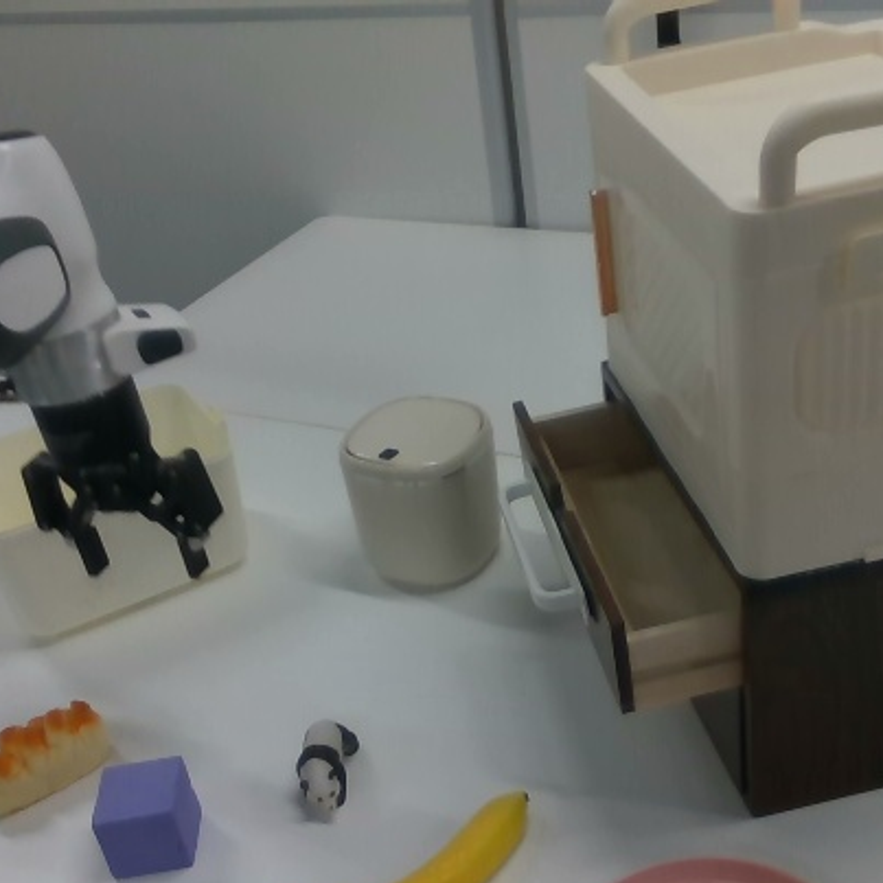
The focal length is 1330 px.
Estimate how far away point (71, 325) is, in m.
0.90
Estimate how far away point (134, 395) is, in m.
0.97
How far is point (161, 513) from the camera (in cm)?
99.1
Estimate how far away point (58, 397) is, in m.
0.92
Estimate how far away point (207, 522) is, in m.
0.99
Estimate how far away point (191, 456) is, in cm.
98.1
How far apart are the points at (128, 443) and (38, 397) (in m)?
0.07
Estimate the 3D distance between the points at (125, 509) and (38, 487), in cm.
7.3
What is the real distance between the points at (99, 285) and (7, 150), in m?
0.11
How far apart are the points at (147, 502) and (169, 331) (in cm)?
13.0
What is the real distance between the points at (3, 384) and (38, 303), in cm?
12.0
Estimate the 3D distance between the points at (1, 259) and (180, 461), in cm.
21.3
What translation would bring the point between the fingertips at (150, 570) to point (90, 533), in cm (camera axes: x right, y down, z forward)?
-4.7, -2.9, 0.0
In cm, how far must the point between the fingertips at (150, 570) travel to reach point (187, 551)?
5.7
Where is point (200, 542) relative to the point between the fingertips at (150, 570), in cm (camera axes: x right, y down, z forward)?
4.6, -2.3, -3.1
